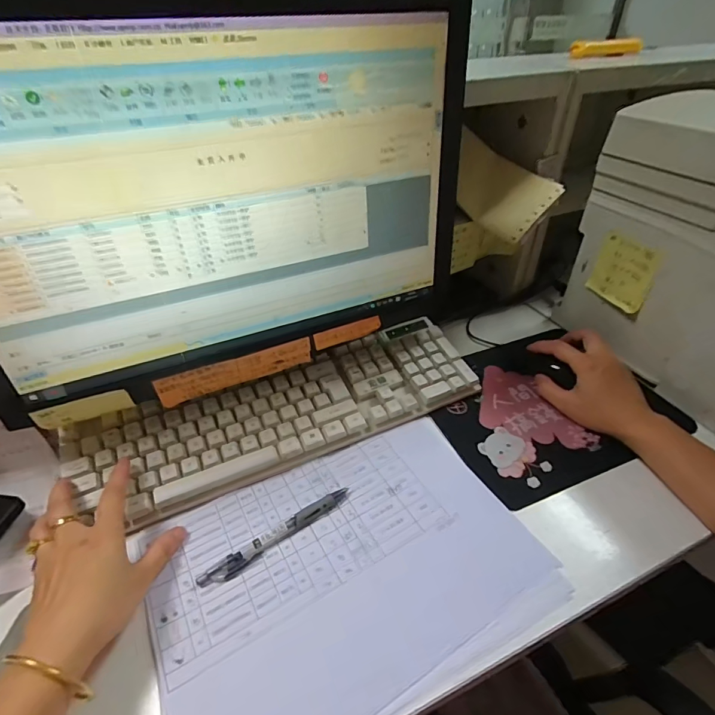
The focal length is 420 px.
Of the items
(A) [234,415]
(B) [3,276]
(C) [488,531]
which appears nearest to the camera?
(B) [3,276]

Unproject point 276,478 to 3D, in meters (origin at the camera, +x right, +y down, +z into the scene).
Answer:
(-0.079, 0.119, 0.415)

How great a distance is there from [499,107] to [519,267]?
0.21 meters

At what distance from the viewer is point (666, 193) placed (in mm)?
412

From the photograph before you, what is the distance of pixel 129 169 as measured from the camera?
30.7 cm

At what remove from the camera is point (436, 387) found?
1.552 feet

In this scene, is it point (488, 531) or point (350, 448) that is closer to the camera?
point (488, 531)

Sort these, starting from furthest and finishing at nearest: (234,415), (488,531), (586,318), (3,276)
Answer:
(586,318) > (234,415) > (488,531) > (3,276)

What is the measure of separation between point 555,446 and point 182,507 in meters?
0.37

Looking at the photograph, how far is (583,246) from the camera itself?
519 mm

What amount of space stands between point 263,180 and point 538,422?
0.37 metres

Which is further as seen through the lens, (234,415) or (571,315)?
(571,315)

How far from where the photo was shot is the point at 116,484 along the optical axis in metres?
0.35

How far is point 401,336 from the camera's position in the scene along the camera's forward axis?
0.52 metres

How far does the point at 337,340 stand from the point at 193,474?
0.19 meters

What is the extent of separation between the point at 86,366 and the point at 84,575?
166mm

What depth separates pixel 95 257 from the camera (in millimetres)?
325

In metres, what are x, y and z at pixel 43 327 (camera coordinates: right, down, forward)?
(-0.248, -0.023, 0.334)

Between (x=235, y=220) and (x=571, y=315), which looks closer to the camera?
(x=235, y=220)

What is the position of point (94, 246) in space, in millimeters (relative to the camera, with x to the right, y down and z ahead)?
(-200, -84, 321)

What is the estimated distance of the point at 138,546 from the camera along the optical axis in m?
0.36

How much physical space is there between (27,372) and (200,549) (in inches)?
8.03

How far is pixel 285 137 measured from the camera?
340mm
